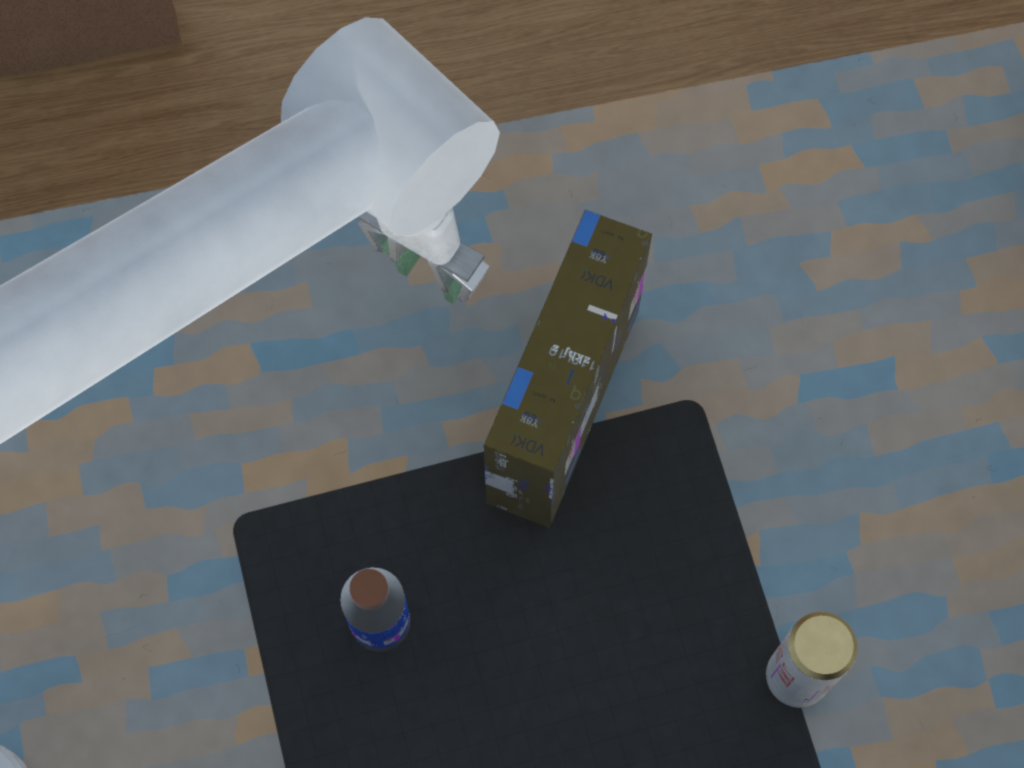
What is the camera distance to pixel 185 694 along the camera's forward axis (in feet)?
4.768

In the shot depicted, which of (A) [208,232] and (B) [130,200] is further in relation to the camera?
(B) [130,200]

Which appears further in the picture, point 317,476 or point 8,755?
point 317,476

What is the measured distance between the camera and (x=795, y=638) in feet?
4.369

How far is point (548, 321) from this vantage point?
138.7cm

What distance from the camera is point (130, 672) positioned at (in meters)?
1.459

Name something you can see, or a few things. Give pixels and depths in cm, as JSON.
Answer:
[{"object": "can", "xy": [811, 659], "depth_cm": 132.6}]

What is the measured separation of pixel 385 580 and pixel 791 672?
1.061 ft

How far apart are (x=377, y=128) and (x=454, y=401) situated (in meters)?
0.545

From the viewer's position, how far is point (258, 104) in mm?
2499

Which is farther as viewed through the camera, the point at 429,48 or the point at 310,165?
the point at 429,48

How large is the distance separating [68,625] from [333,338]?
33.8 centimetres

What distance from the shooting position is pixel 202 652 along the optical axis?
1465 millimetres

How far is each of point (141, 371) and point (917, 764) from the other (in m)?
0.748

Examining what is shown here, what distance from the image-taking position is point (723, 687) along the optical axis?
1.453m

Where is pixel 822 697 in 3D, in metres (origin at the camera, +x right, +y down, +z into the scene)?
(0.257, 0.259, 1.439)

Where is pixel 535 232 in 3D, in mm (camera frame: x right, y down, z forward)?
(22, -139, 1597)

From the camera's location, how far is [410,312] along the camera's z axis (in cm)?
157.0
